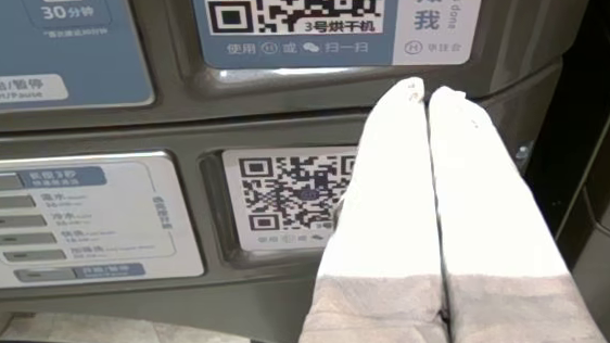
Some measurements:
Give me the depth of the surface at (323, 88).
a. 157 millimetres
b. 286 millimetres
b. 286 millimetres
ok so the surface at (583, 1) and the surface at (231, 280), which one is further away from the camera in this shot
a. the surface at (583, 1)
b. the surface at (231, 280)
b. the surface at (231, 280)
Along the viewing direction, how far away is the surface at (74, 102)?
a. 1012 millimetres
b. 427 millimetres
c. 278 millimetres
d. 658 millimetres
c. 278 millimetres
